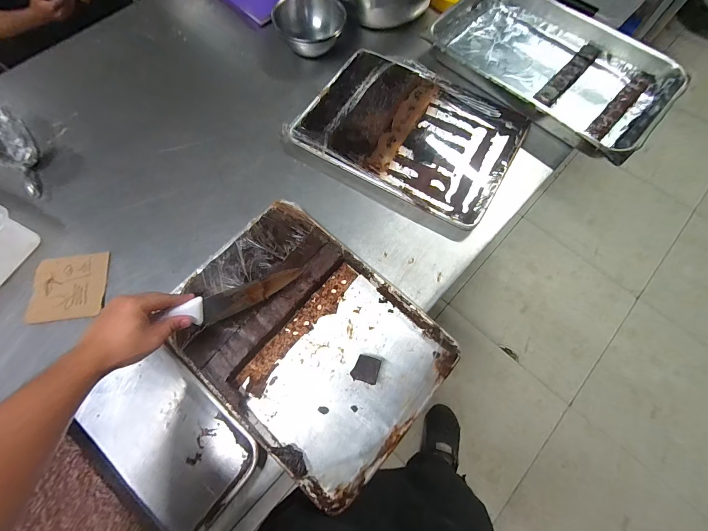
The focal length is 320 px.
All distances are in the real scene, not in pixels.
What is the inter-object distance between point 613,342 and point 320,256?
4.537ft

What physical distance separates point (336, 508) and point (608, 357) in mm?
1342

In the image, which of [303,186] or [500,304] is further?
[500,304]

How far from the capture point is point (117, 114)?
755 millimetres

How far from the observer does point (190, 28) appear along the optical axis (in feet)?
2.803

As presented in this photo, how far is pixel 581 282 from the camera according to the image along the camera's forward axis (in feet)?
4.615

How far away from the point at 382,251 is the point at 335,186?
17.6 cm

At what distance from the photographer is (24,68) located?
0.817 metres

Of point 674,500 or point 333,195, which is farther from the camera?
point 674,500

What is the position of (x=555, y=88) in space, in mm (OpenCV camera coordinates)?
(457, -401, 731)

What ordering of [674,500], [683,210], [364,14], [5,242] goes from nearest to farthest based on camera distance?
1. [5,242]
2. [364,14]
3. [674,500]
4. [683,210]

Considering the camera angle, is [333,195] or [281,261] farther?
[333,195]

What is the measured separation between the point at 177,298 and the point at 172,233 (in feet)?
0.742

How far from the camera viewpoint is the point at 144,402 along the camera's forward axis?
1.751 ft

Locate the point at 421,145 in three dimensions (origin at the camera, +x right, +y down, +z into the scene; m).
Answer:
(0.148, -0.265, 0.713)

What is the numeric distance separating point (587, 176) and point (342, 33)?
4.633 ft

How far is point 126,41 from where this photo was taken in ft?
2.692

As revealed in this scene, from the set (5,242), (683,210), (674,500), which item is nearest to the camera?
(5,242)

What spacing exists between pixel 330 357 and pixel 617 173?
1.719 metres

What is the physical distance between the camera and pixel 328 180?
26.83 inches

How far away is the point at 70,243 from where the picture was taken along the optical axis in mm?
630

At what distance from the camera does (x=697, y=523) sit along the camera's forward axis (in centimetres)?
108.8

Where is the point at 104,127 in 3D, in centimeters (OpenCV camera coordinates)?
(-57.4, -31.7, 74.2)
